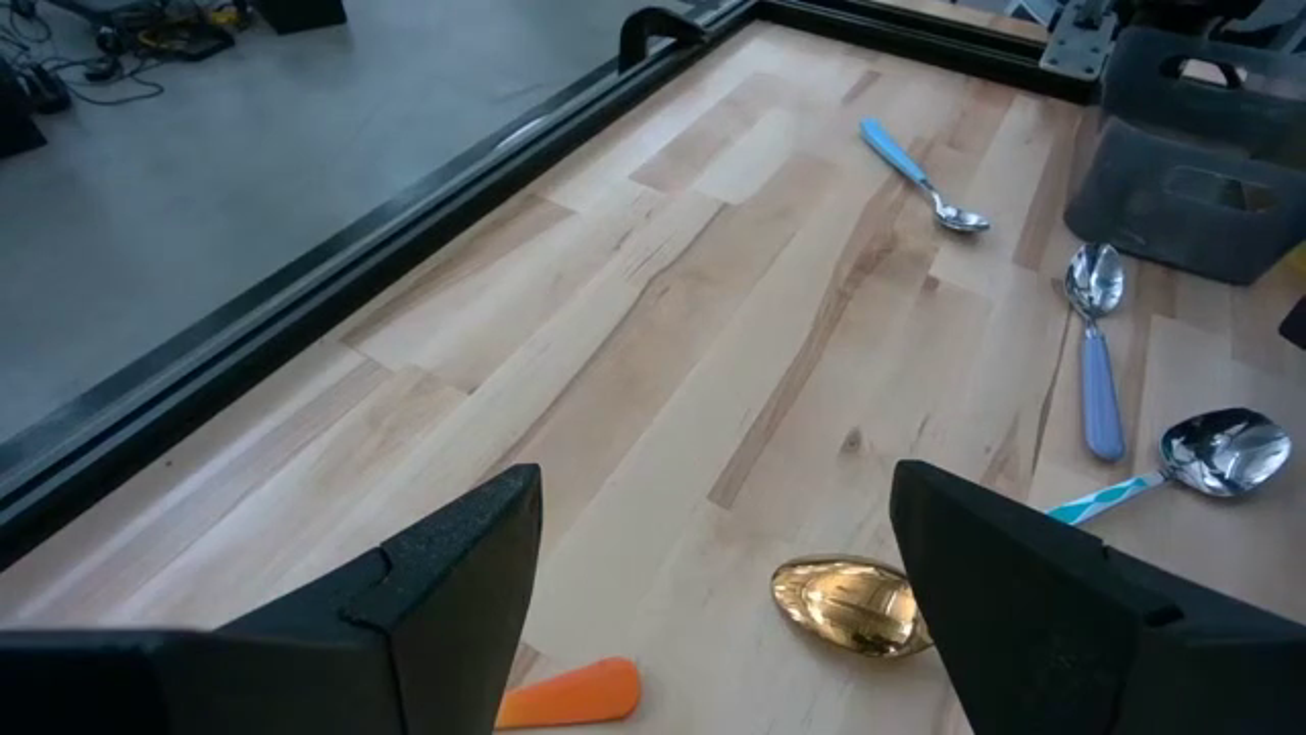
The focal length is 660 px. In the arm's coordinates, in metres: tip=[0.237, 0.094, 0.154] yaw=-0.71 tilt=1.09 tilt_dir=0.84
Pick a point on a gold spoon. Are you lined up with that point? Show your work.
Gold spoon: at (841, 593)
Going straight down, the gripper lands: below the image
Gap right in the image ~ 0.070 m
Gap up in the image ~ 0.058 m
Image right, in the arm's axes = (cos(yaw), sin(yaw)) = (cos(-0.71), sin(-0.71)) = (0.758, -0.652)
Image up, in the arm's axes = (-sin(yaw), cos(yaw)) = (0.652, 0.758)
Move = gap right * image right + gap up * image up = 0.070 * (0.758, -0.652) + 0.058 * (0.652, 0.758) = (0.091, -0.002) m
Target = tip + move = (0.237, 0.094) + (0.091, -0.002) = (0.328, 0.092) m
Length of the move = sqrt(0.091**2 + (-0.002)**2) = 0.091 m
Lined up (within 0.02 m)? 0.091 >= 0.02, so no
